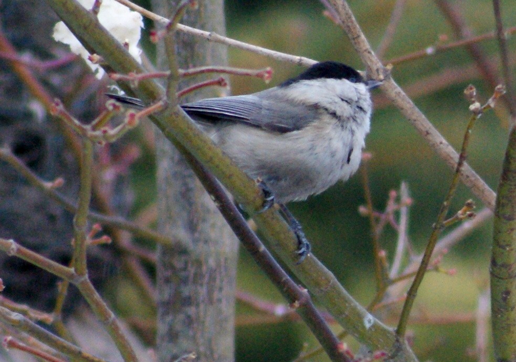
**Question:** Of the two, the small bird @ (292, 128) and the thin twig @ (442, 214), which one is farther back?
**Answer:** The small bird.

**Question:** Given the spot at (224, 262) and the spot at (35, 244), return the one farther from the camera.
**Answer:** The spot at (35, 244).

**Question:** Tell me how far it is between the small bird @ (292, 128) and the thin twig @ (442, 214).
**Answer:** 11.2 cm.

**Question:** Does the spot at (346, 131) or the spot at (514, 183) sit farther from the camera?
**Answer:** The spot at (346, 131).

